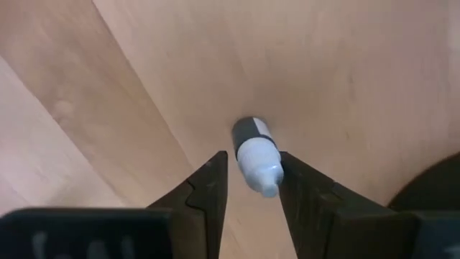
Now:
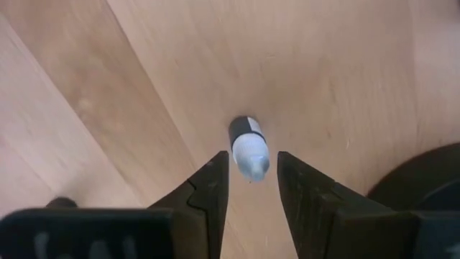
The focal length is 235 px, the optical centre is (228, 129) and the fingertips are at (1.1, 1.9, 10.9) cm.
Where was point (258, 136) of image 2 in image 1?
[267, 141]
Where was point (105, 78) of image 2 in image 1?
[85, 77]
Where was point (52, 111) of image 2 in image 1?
[25, 116]
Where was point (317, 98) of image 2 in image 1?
[333, 96]
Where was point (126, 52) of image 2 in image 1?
[109, 46]
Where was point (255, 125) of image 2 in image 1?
[263, 127]
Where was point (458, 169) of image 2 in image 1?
out of view
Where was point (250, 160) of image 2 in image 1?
[260, 172]
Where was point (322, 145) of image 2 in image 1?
[339, 149]
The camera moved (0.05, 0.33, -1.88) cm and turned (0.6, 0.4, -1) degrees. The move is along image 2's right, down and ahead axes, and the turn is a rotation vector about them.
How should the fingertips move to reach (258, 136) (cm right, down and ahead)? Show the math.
In image 1: (267, 141)
Lens distortion: small
Corrected for the turn = (267, 141) rotated by (-0.6, -0.4, 1) degrees = (265, 144)
Shift in y = 144 − 136 = 8 px, too small to triangulate
Estimated depth ≈ 11.3 cm
Right of the camera = (x − centre x) × depth / focal length = (258 − 228) × 11.3 / 235 = 1.4 cm
Down from the camera = (y − centre y) × depth / focal length = (136 − 129) × 11.3 / 235 = 0.3 cm
Offset = (right, down, depth) − fingertips = (1.4, 0.3, 11.3) − (1.1, 1.9, 10.9) = (0.3, -1.6, 0.4) cm
If I closed now, would that point be between the fingertips? maybe
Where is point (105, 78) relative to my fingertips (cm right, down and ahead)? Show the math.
In image 1: (85, 77)
Lens distortion: small
Corrected for the turn = (85, 77) rotated by (-0.6, -0.4, 1) degrees = (84, 77)
Shift in x = 84 − 105 = -21 px
Pixels from centre = 84 − 228 = -144 px
Depth = (focal length × move right − pixels from centre × move ahead) / shift = (235 × 0.05 − (-144) × (-1.88)) / (-21) = (11.75 − 270.72) / (-21) = -258.97 / (-21) = 12.3 cm
Right of the camera = (x − centre x) × depth / focal length = (105 − 228) × 12.3 / 235 = -6.4 cm
Down from the camera = (y − centre y) × depth / focal length = (78 − 129) × 12.3 / 235 = -2.7 cm
Offset = (right, down, depth) − fingertips = (-6.4, -2.7, 12.3) − (1.1, 1.9, 10.9) = (-7.5, -4.6, 1.4) cm
If I closed now, would that point be between the fingertips? no
